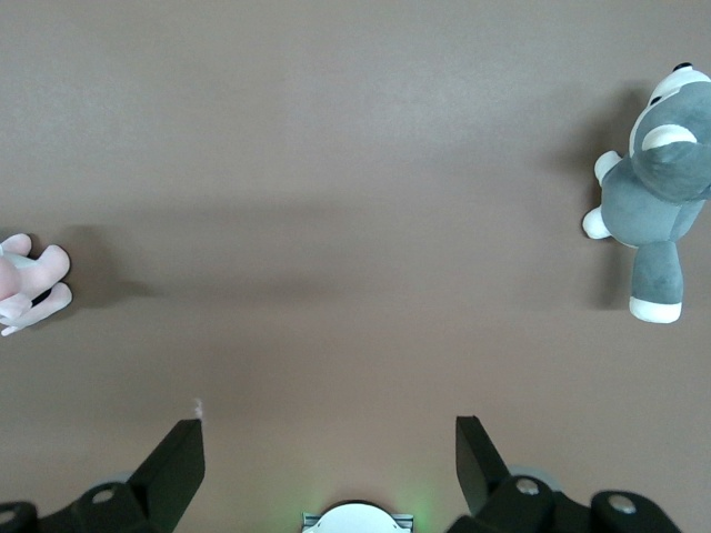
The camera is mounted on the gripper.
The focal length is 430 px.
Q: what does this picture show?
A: it shows a plain surface with a grey and white plush animal on the right and a pinkish plush at the left edge, seen from above a black gripper.
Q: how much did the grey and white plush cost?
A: there's no way to tell its price from the photo.
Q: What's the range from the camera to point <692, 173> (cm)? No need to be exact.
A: 41 cm
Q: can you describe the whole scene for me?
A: two plush toys lie on a plain beige-grey surface, a grey and white one on the right and a pale pink and white one partly cut off at the left edge. the black gripper fingers show at the bottom, with a rounded white part between them. the middle of the surface is empty apart from some soft shadows.
